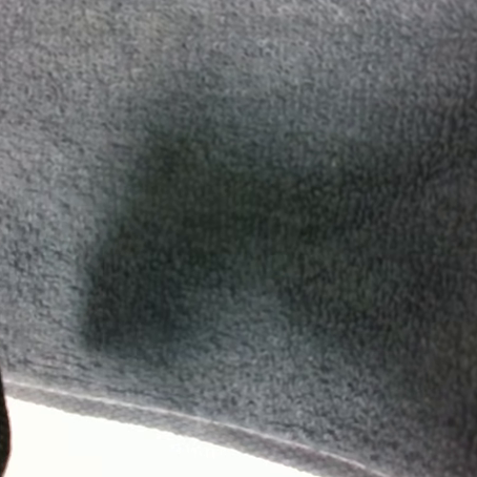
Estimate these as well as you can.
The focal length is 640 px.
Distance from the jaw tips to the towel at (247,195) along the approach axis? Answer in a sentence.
In the pointing direction, the distance still to close between the jaws and the towel at (247,195) is 0.6 in.

